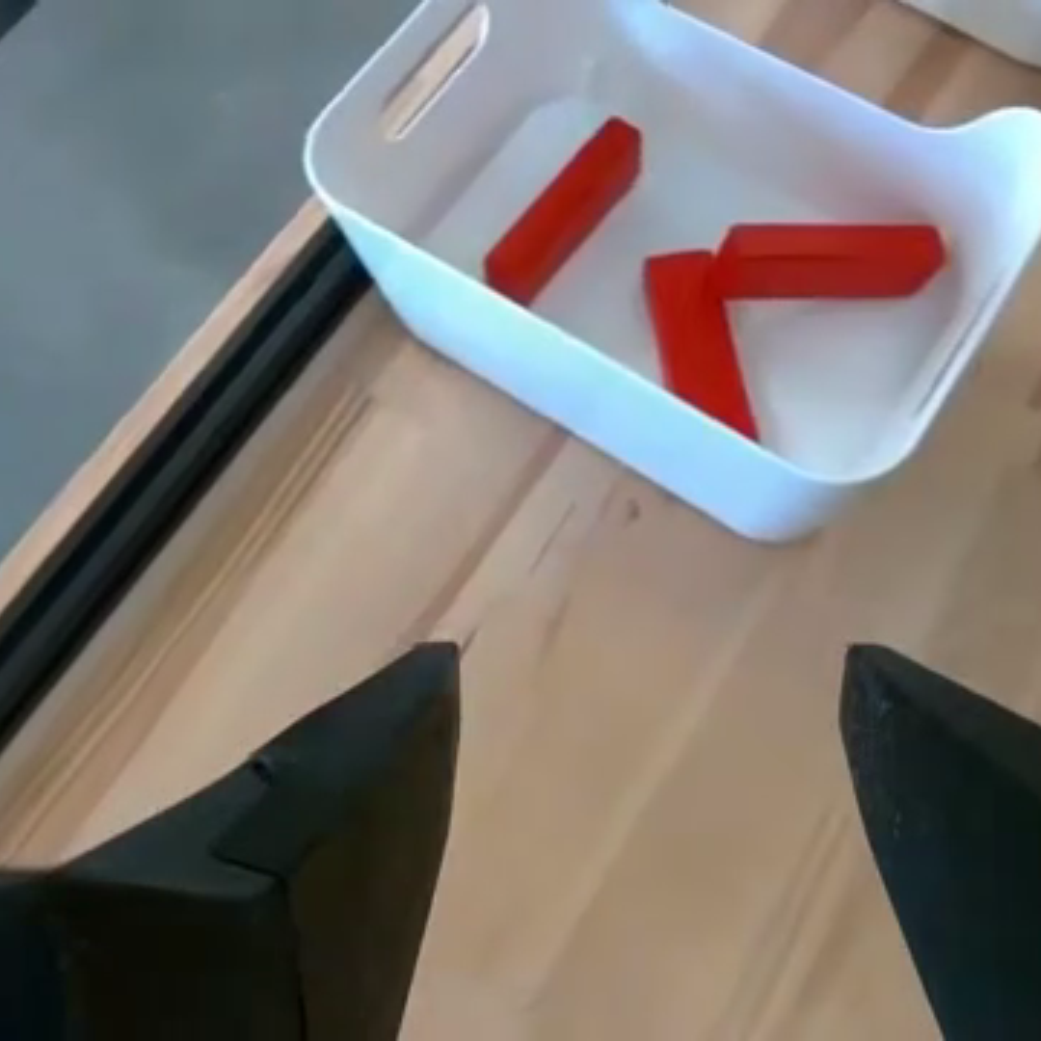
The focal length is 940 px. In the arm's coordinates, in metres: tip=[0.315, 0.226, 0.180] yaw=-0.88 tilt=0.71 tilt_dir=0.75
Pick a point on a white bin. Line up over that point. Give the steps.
White bin: pixel (770, 148)
Spot straight below the gripper: (649, 807)
Error right in the image ≈ 0.050 m
Error up in the image ≈ 0.228 m
Image right, in the arm's axes = (cos(yaw), sin(yaw)) = (cos(-0.88), sin(-0.88)) = (0.637, -0.771)
Image up, in the arm's axes = (-sin(yaw), cos(yaw)) = (0.771, 0.637)
Move = error right × image right + error up × image up = 0.050 × (0.637, -0.771) + 0.228 × (0.771, 0.637) = (0.208, 0.107) m
Goal = tip + move = (0.315, 0.226) + (0.208, 0.107) = (0.523, 0.333) m
Length of the move = √(0.208² + 0.107²) = 0.234 m
Lined up to begin with (within 0.02 m)? 0.234 ≥ 0.02, so no
